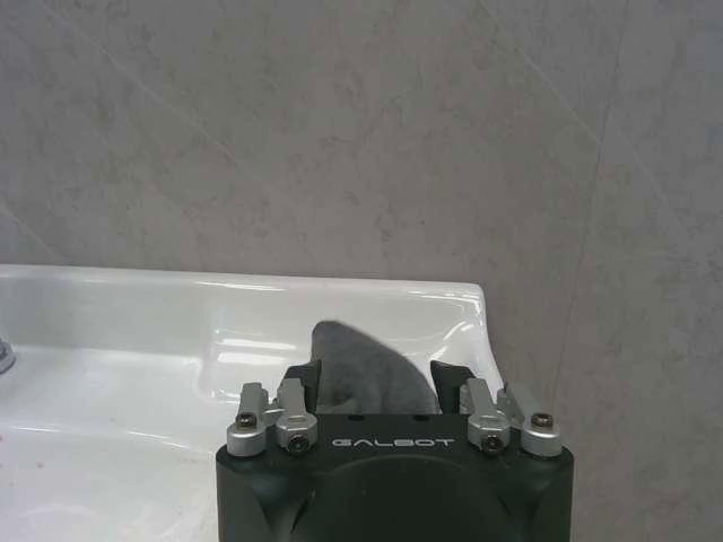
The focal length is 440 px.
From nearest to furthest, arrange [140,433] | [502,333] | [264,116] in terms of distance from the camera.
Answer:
1. [140,433]
2. [264,116]
3. [502,333]

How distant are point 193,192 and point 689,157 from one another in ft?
1.221

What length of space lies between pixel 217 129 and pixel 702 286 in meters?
0.398

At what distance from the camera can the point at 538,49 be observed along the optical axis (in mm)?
301

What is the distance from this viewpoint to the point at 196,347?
355mm

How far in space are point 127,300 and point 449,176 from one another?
27.8 centimetres

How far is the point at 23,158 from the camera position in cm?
35.1

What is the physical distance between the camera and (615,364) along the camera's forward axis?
37.5 centimetres

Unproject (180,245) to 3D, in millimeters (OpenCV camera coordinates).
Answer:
(-145, -24, 366)

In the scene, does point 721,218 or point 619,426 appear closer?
point 721,218

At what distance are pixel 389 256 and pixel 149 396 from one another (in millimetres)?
211

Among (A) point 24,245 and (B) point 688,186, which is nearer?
(B) point 688,186

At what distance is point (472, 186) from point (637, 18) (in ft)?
0.491

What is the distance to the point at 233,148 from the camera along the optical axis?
0.337 metres

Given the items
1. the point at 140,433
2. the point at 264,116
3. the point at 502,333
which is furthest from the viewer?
the point at 502,333

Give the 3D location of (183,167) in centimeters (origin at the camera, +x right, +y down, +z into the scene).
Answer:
(-13.4, -8.3, 34.5)

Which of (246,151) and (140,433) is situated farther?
(246,151)

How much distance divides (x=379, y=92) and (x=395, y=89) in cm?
1.2

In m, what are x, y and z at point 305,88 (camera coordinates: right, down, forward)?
(-0.036, -0.134, 0.319)

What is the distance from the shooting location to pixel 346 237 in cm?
35.4

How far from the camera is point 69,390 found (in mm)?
332

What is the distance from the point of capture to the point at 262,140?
1.094 feet

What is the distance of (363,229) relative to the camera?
351 millimetres
